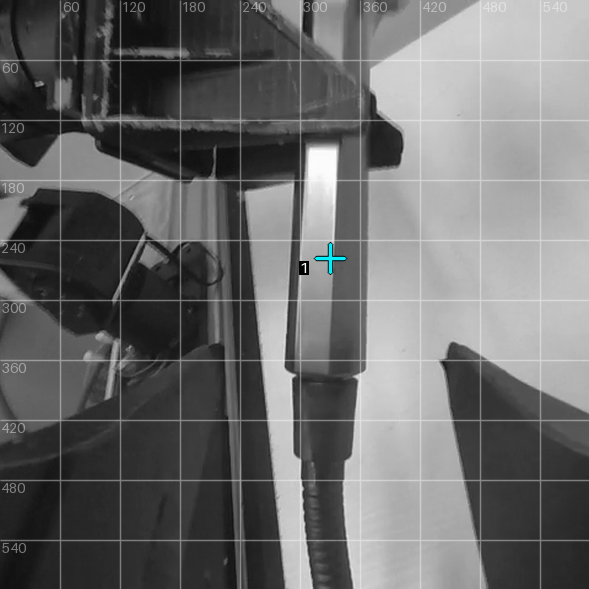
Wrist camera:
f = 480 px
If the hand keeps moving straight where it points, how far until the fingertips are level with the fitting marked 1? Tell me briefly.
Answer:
About 0.02 m, forward only.
